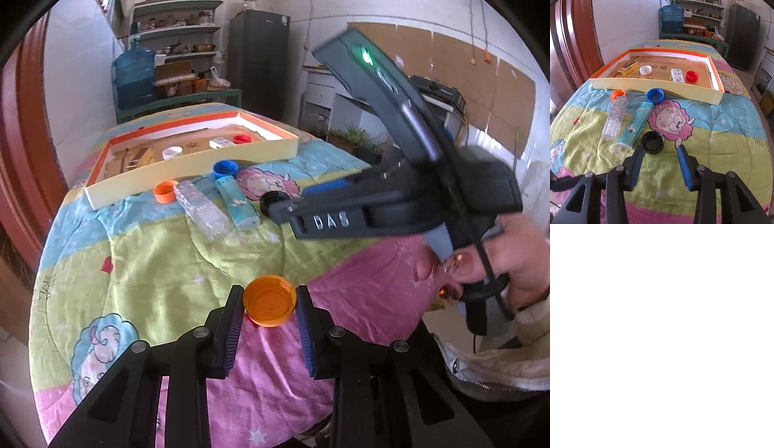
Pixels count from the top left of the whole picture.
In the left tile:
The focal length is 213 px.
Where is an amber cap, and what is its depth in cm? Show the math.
Position in the image: (270, 305)
Endpoints: (269, 274), (269, 327)
Size in pixels = 327 - 274 = 53 px
Real size ≈ 2.9 cm
Distance = focal length × real size / size in pixels = 213 × 2.9 / 53 = 11.7 cm
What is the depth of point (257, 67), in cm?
177.7
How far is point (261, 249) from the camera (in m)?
0.170
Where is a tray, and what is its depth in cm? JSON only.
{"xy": [192, 162], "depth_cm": 23.2}
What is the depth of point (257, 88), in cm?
196.0
